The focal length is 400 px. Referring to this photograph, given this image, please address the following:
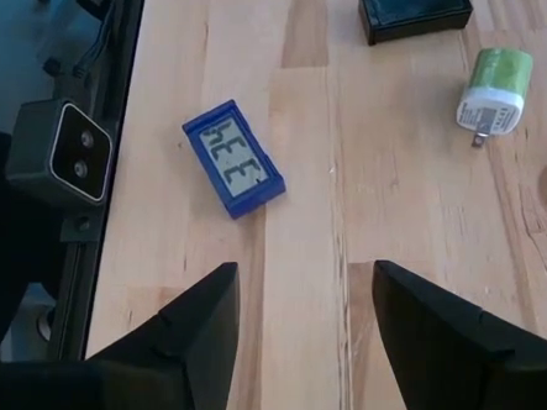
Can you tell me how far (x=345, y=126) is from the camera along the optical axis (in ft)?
0.78

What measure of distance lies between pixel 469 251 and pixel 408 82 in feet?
0.35

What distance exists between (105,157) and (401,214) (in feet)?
0.56

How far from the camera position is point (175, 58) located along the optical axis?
0.27m

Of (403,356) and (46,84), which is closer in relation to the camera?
(403,356)

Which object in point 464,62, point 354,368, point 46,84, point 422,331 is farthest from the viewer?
point 46,84

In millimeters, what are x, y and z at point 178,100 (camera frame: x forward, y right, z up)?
(261, -62, 68)

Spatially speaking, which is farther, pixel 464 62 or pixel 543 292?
pixel 464 62

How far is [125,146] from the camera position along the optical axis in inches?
9.98

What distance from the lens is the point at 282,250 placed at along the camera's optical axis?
0.22 meters

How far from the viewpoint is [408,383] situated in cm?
8.4

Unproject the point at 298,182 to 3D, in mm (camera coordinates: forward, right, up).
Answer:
(230, 14, 13)

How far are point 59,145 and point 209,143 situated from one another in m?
0.08

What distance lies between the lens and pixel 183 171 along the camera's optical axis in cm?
24.2

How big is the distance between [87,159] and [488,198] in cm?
21.8

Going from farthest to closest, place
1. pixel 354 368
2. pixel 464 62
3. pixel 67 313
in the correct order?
pixel 464 62 > pixel 67 313 > pixel 354 368

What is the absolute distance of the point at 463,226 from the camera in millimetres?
210

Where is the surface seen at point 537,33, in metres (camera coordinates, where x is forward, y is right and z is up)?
(0.245, 0.163, 0.106)

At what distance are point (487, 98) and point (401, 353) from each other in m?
0.16

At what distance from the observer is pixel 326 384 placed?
192mm

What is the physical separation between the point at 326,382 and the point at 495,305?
9.1cm

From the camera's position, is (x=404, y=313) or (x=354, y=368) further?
(x=354, y=368)

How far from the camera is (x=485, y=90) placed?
0.664 feet
